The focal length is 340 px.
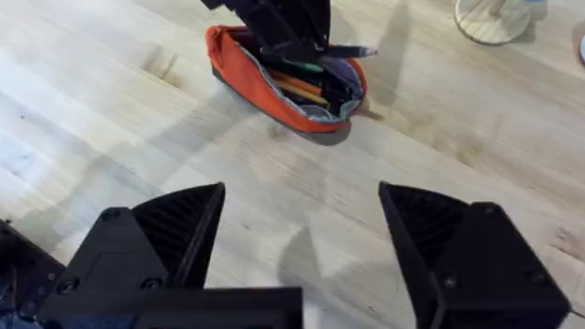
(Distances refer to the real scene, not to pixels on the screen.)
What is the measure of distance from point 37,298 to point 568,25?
80.3 centimetres

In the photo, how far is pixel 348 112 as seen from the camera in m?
0.447

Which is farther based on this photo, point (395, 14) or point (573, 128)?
point (395, 14)

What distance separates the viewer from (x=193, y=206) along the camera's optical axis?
0.518 feet

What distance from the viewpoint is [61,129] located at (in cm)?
52.2

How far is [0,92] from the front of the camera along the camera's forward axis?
1.803ft

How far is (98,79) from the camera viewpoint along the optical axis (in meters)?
0.536

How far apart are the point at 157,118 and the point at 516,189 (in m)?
0.496

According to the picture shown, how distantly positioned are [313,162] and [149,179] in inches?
9.10

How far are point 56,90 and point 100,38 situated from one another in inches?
4.24

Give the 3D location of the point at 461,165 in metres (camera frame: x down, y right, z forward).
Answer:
(0.001, 0.219, 0.443)

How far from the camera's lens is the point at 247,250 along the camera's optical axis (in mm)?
448

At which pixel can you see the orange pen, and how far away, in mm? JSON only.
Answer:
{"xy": [298, 84], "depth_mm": 460}

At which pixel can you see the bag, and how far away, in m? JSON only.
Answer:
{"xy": [265, 82], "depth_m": 0.419}

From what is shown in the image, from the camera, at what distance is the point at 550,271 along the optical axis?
403 mm

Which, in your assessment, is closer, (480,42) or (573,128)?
(573,128)

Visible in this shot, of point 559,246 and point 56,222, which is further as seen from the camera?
point 56,222

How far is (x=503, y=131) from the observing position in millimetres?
448

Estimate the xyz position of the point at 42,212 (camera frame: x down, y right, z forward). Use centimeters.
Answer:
(6.8, -35.3, 49.3)
